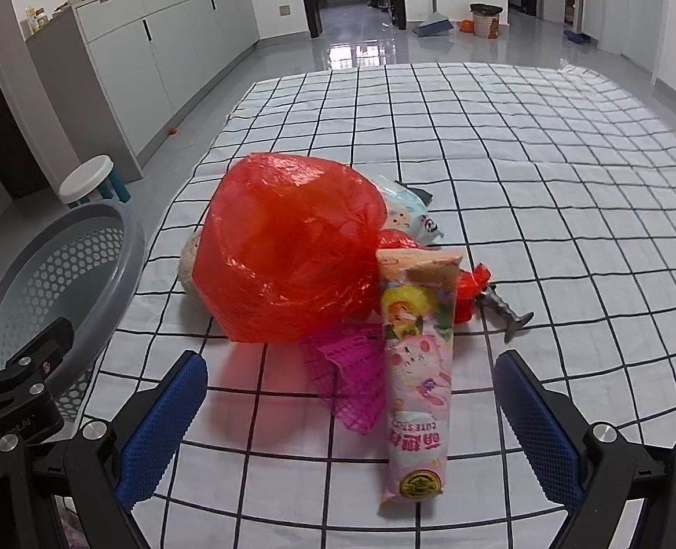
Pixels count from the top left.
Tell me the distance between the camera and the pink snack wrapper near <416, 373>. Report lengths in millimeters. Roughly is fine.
151 mm.
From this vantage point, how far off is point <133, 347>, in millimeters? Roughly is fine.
238 mm.
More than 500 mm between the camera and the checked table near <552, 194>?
Nope.
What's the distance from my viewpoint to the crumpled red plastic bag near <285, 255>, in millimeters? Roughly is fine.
154 mm.
